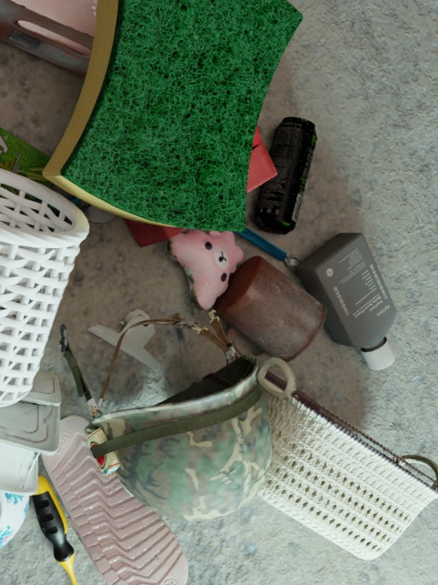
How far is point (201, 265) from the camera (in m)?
0.973
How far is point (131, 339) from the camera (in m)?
0.965
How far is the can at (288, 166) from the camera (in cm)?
102.1
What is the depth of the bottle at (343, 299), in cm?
105.1
